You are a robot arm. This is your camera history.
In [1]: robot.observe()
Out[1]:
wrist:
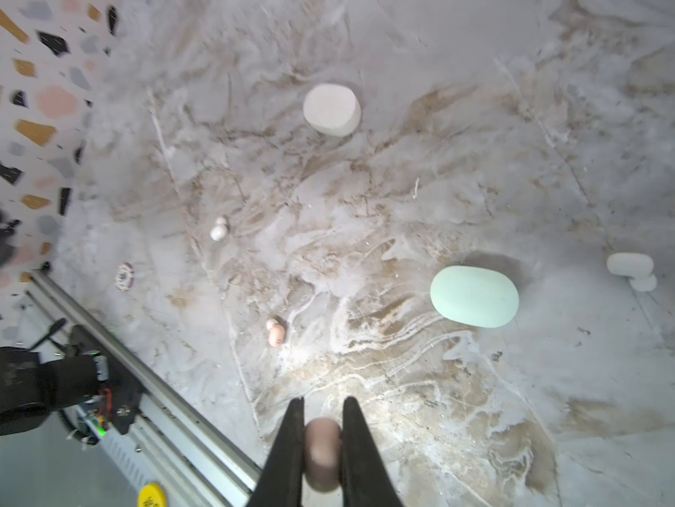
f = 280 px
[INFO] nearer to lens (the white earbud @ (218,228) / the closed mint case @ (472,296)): The closed mint case
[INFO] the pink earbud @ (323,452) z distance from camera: 7.3 cm
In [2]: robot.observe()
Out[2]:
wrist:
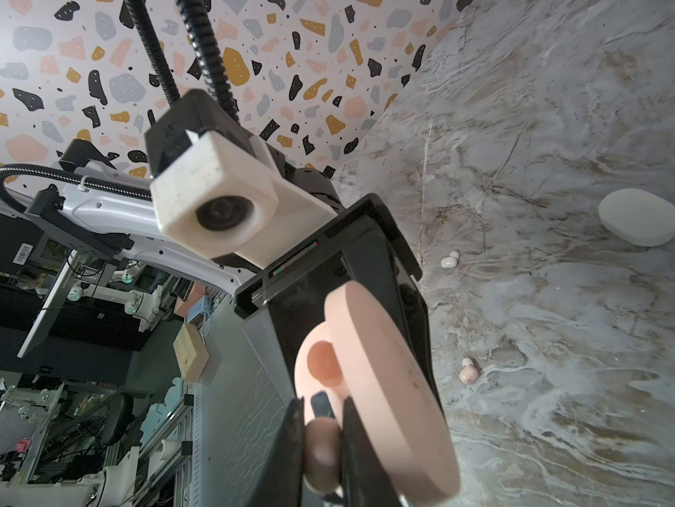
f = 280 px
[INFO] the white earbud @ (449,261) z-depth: 41.4 cm
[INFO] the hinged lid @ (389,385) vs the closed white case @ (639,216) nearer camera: The hinged lid
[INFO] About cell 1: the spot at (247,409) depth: 31.4 cm
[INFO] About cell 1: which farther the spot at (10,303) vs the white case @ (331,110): The spot at (10,303)
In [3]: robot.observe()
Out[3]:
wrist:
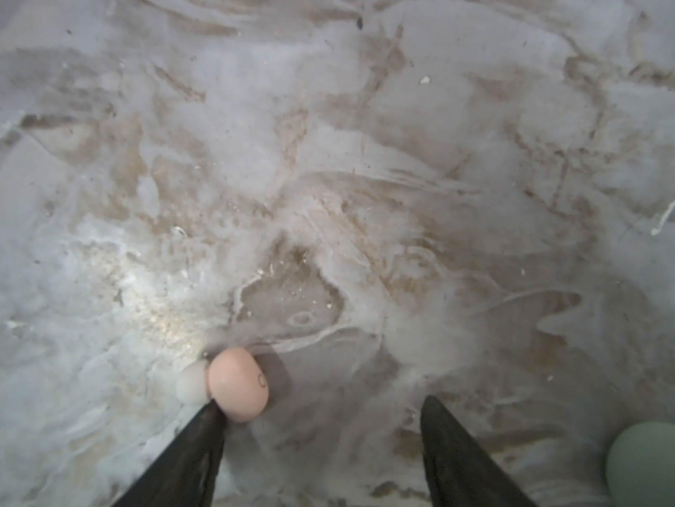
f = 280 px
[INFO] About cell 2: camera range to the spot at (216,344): 79.5 cm
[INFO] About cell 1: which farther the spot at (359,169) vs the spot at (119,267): The spot at (119,267)
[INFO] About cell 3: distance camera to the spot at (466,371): 10.9 cm
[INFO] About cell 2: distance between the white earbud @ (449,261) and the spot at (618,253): 17.0 cm
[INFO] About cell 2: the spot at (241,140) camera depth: 10.9 cm
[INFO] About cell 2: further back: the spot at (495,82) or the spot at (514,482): The spot at (495,82)
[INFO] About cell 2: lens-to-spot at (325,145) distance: 75.4 cm
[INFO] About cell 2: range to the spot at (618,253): 30.7 cm
